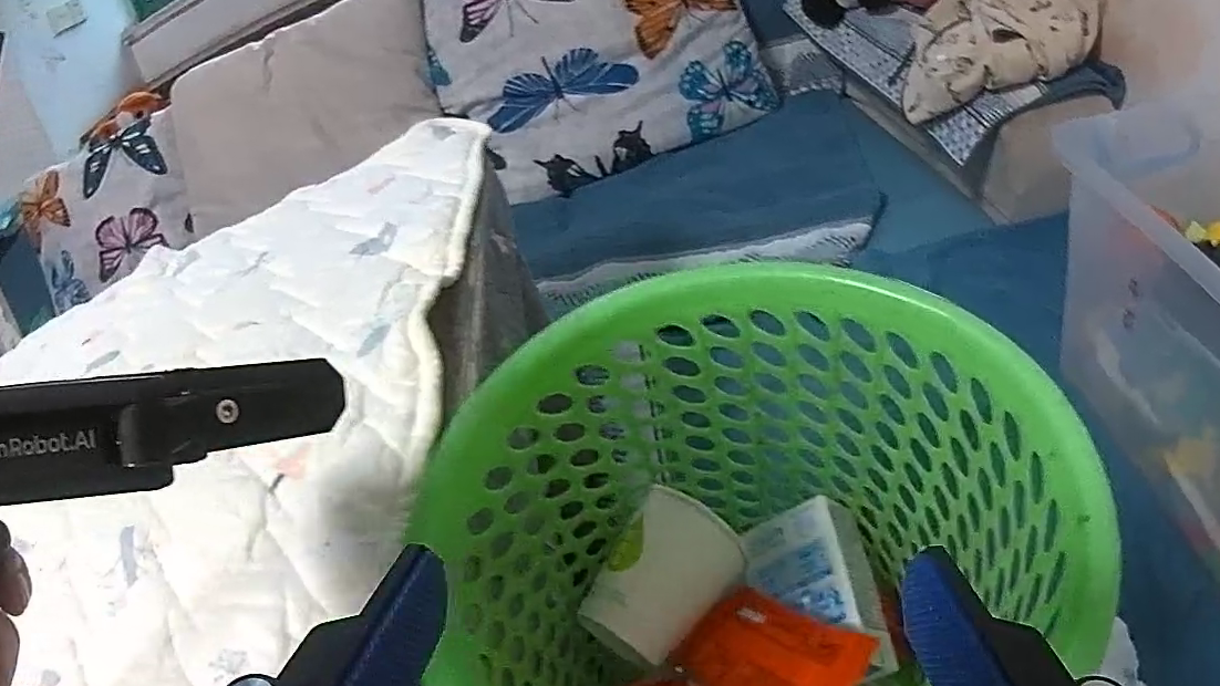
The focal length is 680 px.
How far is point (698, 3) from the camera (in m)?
1.07
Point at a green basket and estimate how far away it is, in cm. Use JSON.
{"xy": [752, 391], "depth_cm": 36.3}
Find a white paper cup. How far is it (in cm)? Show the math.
Location: (678, 560)
Edges: (622, 657), (709, 510)
Size in the image = √((709 - 622)² + (657 - 510)²) = 171 px
Actual size ≈ 9.1 cm
Depth = focal length · actual size / size in the image = 680 · 9.1 / 171 = 36.2 cm
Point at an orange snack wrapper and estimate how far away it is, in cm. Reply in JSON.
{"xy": [757, 675], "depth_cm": 30.9}
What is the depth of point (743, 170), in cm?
103.9
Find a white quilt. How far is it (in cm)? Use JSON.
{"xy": [192, 585], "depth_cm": 25.8}
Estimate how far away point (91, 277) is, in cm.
104.3
